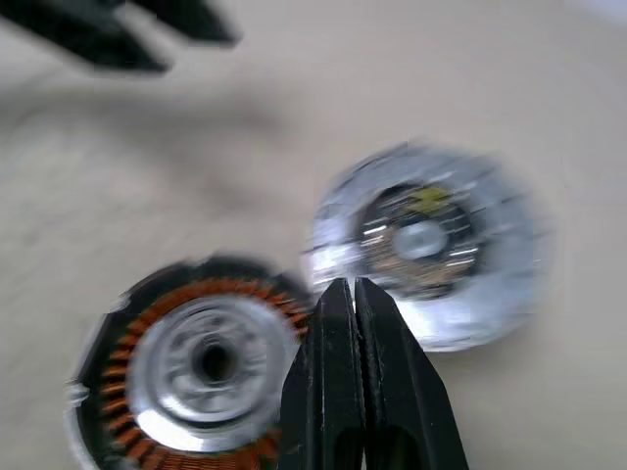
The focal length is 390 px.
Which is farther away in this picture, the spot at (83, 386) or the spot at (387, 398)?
The spot at (83, 386)
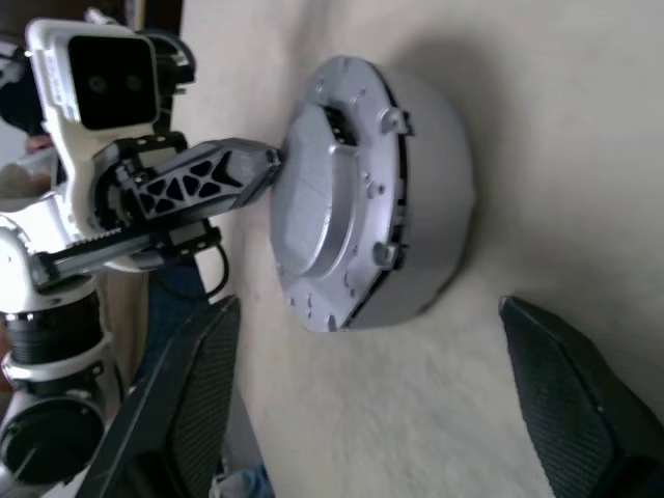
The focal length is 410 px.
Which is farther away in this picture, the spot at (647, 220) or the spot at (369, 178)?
The spot at (369, 178)
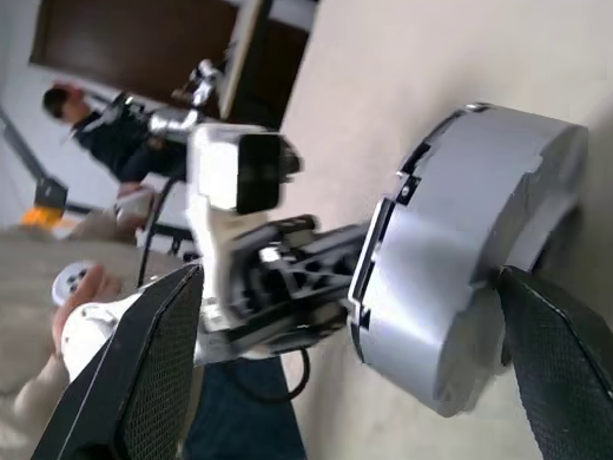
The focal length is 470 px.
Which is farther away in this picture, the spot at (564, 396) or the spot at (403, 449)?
The spot at (403, 449)
